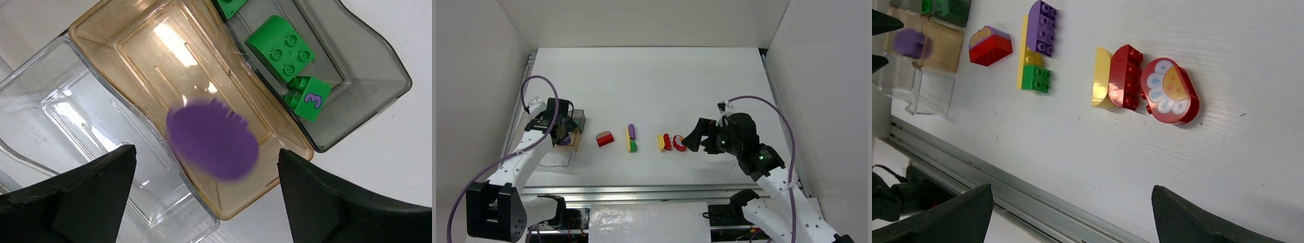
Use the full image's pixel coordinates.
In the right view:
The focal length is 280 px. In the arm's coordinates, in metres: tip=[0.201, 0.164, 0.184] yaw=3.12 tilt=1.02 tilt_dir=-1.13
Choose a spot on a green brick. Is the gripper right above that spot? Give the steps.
Green brick: at (1037, 79)
Spot straight below the gripper: (1175, 174)
Error right in the image ≈ -0.167 m
Error up in the image ≈ 0.116 m
Image right, in the arm's axes = (cos(yaw), sin(yaw)) = (cos(3.12), sin(3.12)) = (-1.000, 0.022)
Image up, in the arm's axes = (-sin(yaw), cos(yaw)) = (-0.022, -1.000)
Move = error right × image right + error up × image up = -0.167 × (-1.000, 0.022) + 0.116 × (-0.022, -1.000) = (0.164, -0.120) m
New position = tip + move = (0.201, 0.164) + (0.164, -0.120) = (0.365, 0.044) m
Distance to move = √(0.164² + (-0.120)²) = 0.203 m
Lined up (within 0.02 m)? 0.203 ≥ 0.02, so no
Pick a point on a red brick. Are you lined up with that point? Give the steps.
Red brick: at (1126, 76)
Spot straight below the gripper: (1175, 174)
Error right in the image ≈ -0.037 m
Error up in the image ≈ 0.098 m
Image right, in the arm's axes = (cos(yaw), sin(yaw)) = (cos(3.12), sin(3.12)) = (-1.000, 0.022)
Image up, in the arm's axes = (-sin(yaw), cos(yaw)) = (-0.022, -1.000)
Move = error right × image right + error up × image up = -0.037 × (-1.000, 0.022) + 0.098 × (-0.022, -1.000) = (0.035, -0.099) m
New position = tip + move = (0.201, 0.164) + (0.035, -0.099) = (0.236, 0.065) m
Distance to move = √(0.035² + (-0.099)²) = 0.105 m
Lined up (within 0.02 m)? 0.105 ≥ 0.02, so no
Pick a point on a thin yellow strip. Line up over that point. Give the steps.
Thin yellow strip: at (1023, 58)
Spot straight below the gripper: (1175, 174)
Error right in the image ≈ -0.184 m
Error up in the image ≈ 0.145 m
Image right, in the arm's axes = (cos(yaw), sin(yaw)) = (cos(3.12), sin(3.12)) = (-1.000, 0.022)
Image up, in the arm's axes = (-sin(yaw), cos(yaw)) = (-0.022, -1.000)
Move = error right × image right + error up × image up = -0.184 × (-1.000, 0.022) + 0.145 × (-0.022, -1.000) = (0.181, -0.149) m
New position = tip + move = (0.201, 0.164) + (0.181, -0.149) = (0.382, 0.015) m
Distance to move = √(0.181² + (-0.149)²) = 0.234 m
Lined up already (within 0.02 m)? 0.234 ≥ 0.02, so no
